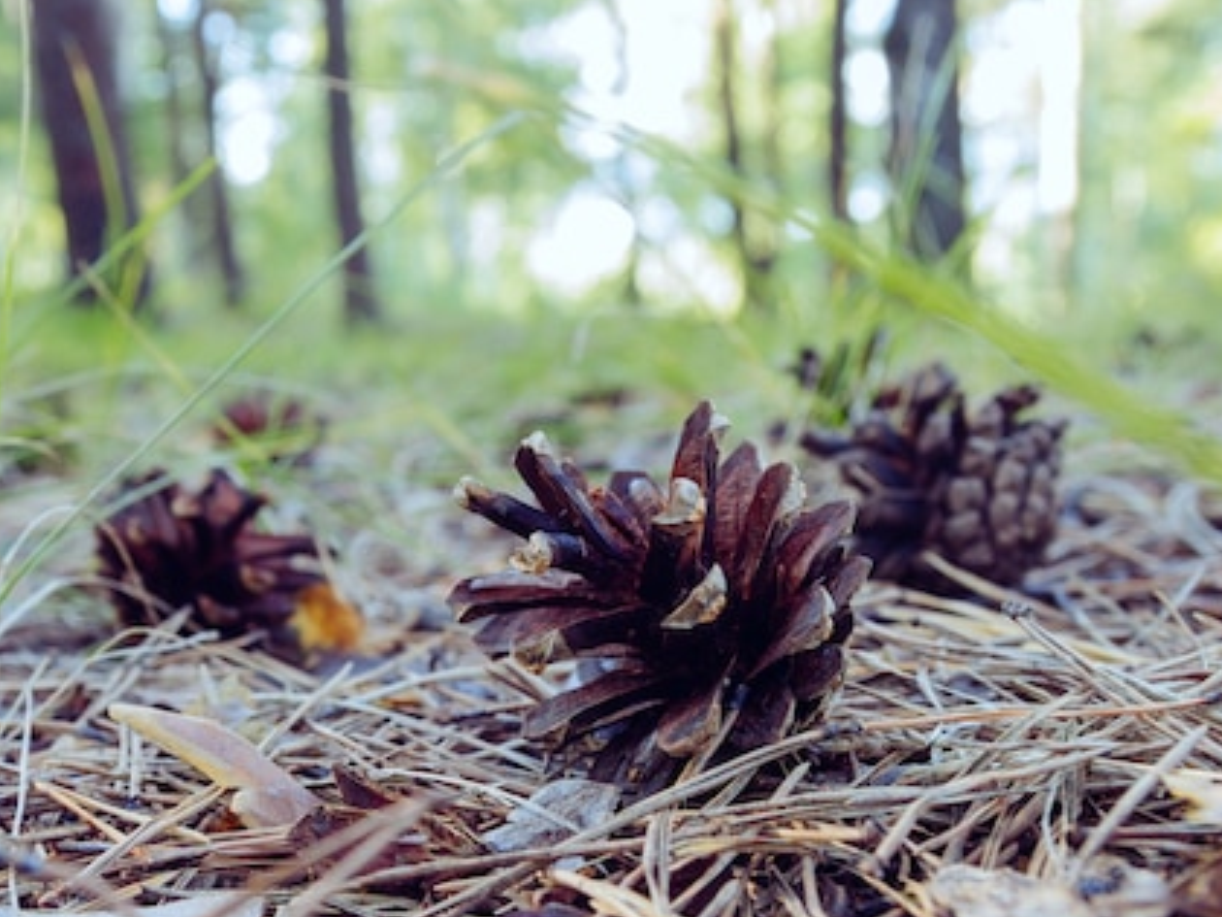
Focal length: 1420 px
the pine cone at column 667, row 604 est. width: 5.0 cm.
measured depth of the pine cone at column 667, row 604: 17.7 cm.
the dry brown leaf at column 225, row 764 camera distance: 18.0 cm.
